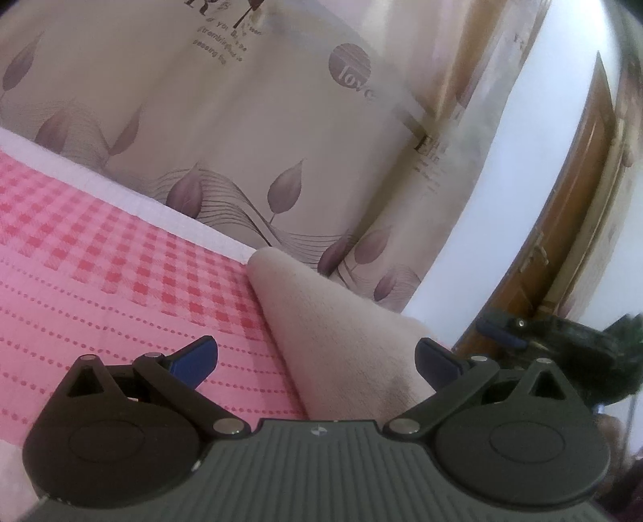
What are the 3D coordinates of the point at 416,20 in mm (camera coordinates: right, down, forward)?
(175, -427, 397)

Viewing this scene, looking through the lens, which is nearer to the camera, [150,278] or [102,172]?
[150,278]

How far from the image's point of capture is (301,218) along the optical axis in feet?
1.626

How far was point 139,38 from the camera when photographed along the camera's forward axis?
0.880ft

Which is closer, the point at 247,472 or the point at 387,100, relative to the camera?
the point at 247,472

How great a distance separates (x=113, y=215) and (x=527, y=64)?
0.902m

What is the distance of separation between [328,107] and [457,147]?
0.284 meters

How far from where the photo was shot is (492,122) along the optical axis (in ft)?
1.751

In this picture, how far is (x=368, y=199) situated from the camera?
52.8 cm

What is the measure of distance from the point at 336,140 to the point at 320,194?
0.095 m

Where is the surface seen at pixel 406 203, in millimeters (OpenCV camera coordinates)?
(152, -91, 510)

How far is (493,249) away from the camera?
2.445ft

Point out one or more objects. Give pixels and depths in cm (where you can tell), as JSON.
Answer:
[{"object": "small beige garment", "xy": [341, 333]}, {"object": "brown wooden door", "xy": [562, 225], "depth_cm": 86.9}, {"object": "pink checked bed cover", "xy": [100, 261], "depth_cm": 19.3}]

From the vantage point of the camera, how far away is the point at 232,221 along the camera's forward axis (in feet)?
1.474

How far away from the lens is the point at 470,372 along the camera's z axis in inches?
3.08

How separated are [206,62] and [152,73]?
78mm

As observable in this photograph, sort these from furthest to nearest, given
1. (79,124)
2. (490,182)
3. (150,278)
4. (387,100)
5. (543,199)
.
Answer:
1. (543,199)
2. (490,182)
3. (387,100)
4. (79,124)
5. (150,278)

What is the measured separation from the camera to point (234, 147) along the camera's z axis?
0.403m
